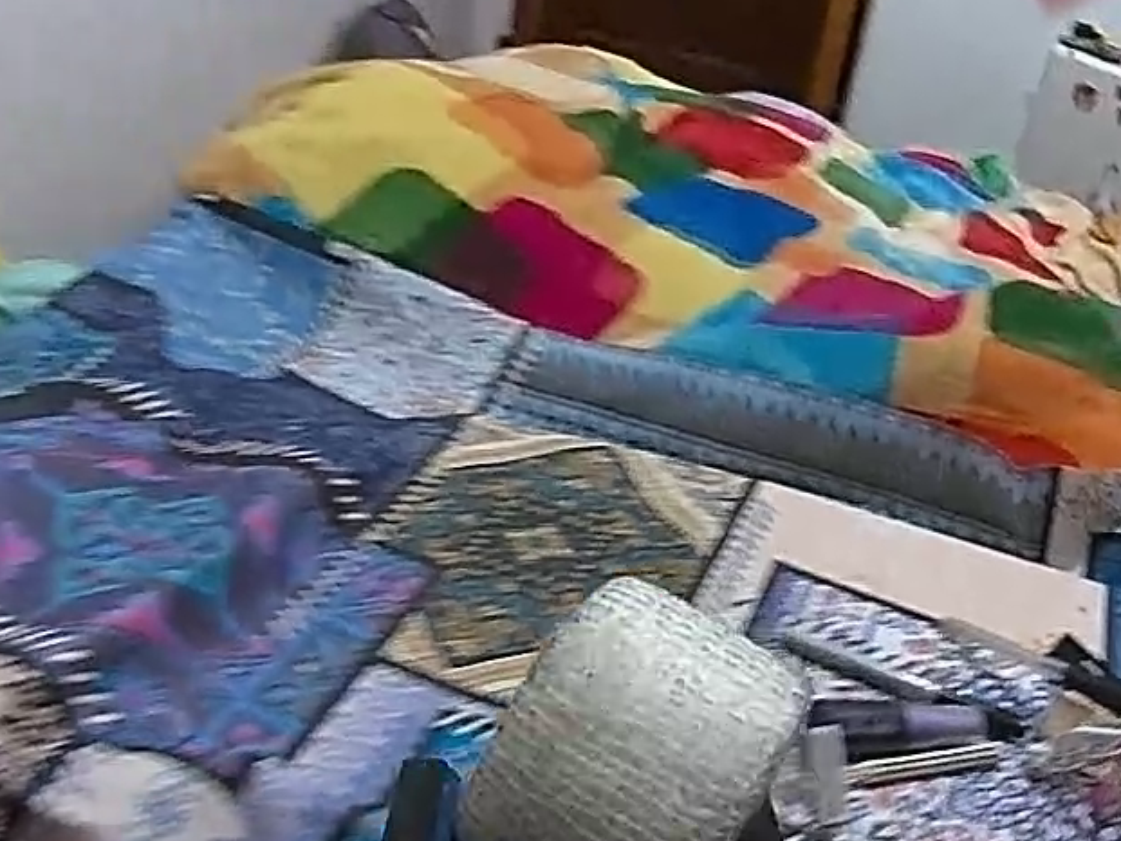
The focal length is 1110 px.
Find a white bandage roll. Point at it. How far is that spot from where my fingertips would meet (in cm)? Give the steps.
Where the fingertips would meet: at (583, 805), depth ≈ 13.1 cm
White bandage roll: at (648, 733), depth ≈ 9.9 cm
Ahead = object depth - fingertip depth = 9.9 - 13.1 = -3.2 cm
Right of the fingertips ≈ 0.6 cm
Down from the fingertips ≈ -1.5 cm
Straight-line distance = √(ahead² + right² + down²) = √((-3.2)² + 0.6² + (-1.5)²) = 3.6 cm
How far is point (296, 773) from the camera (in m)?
0.420
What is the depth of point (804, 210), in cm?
100.8
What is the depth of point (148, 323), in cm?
71.0
